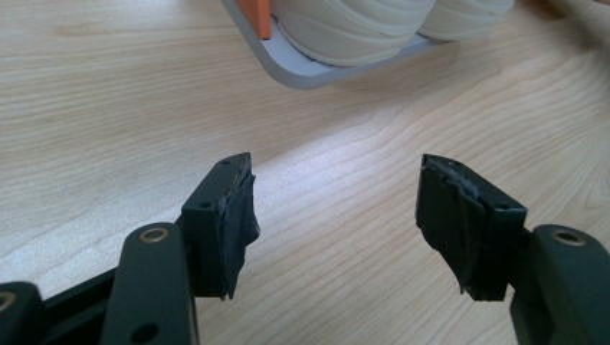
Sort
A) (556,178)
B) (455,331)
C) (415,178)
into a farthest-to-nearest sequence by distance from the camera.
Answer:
(556,178)
(415,178)
(455,331)

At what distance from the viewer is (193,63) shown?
0.169 m

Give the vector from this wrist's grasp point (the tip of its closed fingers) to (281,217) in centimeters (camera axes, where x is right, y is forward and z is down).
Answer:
(-2.1, 4.1, 2.0)

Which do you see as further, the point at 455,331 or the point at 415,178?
the point at 415,178

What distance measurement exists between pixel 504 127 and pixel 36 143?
29.2cm

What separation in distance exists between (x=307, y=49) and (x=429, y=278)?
14.5 centimetres

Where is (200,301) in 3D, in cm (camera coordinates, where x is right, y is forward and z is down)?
(-4.3, 12.7, 5.2)

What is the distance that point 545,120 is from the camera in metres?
0.268

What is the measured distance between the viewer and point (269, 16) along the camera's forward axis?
171mm

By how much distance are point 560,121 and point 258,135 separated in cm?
27.6

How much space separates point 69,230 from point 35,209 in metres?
0.015

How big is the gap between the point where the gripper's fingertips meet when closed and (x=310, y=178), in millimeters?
55

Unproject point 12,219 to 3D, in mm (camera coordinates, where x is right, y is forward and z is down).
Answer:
(-110, 116, 17)

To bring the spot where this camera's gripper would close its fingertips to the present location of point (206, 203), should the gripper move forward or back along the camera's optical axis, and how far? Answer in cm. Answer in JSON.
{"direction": "back", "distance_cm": 3.7}

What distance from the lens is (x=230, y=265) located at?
0.081m

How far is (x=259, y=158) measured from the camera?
16.1 centimetres

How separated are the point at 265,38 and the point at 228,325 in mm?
148

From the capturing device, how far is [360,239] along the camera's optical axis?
0.163 metres

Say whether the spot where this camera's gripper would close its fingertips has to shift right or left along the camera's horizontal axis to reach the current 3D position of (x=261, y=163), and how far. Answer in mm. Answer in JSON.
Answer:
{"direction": "left", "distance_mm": 32}

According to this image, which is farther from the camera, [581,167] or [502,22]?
[502,22]

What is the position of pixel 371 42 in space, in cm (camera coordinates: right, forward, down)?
(3.6, 16.6, -7.0)

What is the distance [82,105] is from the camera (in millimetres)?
141

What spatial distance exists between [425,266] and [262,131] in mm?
115

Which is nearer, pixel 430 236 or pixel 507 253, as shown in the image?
pixel 507 253

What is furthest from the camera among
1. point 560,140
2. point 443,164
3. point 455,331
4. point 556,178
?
point 560,140

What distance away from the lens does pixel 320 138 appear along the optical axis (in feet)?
0.587

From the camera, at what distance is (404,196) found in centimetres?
18.4
